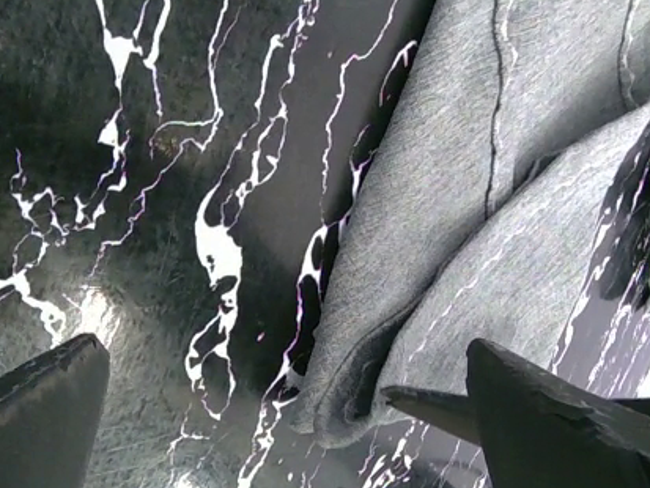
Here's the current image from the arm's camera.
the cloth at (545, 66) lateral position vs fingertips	right by 4.6 inches
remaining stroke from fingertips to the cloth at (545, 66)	7.0 inches
